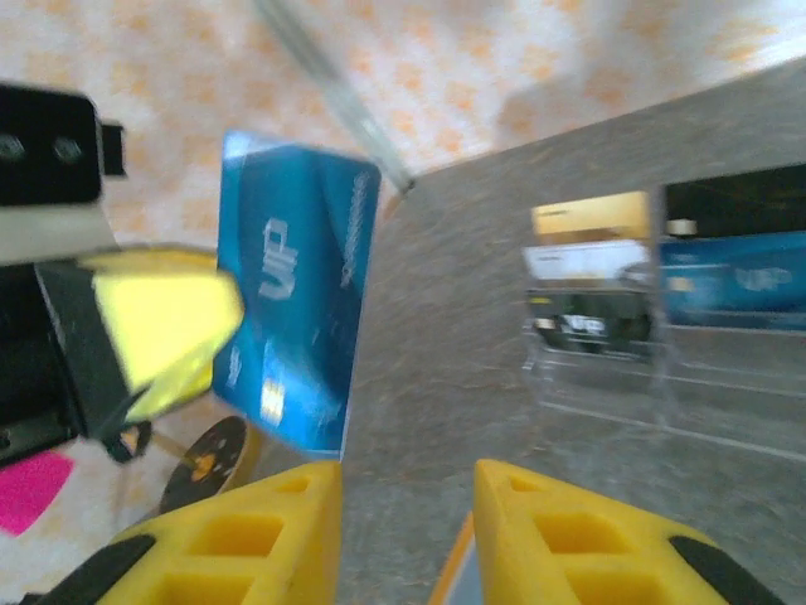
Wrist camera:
> distance left right from fingers to the light blue VIP card at [297, 204]? (Unit: centimeters) Tell me briefly.
Probably 2.9 centimetres to the left.
> Please report the distance between the lens and the light blue VIP card at [297, 204]. (Unit: centimeters) Tell me briefly.
12.7 centimetres.
